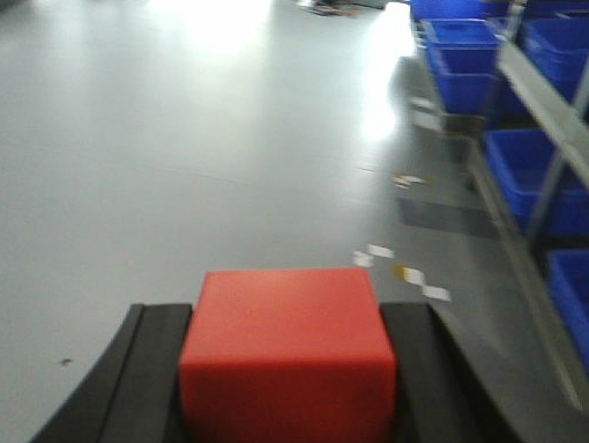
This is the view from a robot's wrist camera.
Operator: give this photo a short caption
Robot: red block at a gripper, blue bins nearby
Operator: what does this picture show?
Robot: it shows a red block between dark gripper fingers over a shiny grey surface, with blue bins on a metal rack off to the right.
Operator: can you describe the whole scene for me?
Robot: a red block sits at the bottom of the view, between dark gripper fingers, above a smooth grey surface with a few small white and yellowish bits scattered on it. along the right side there are blue bins behind a metal frame, and bright light reflects off the surface toward the top. the background is blurry.
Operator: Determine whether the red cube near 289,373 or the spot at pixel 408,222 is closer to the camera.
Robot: red cube near 289,373
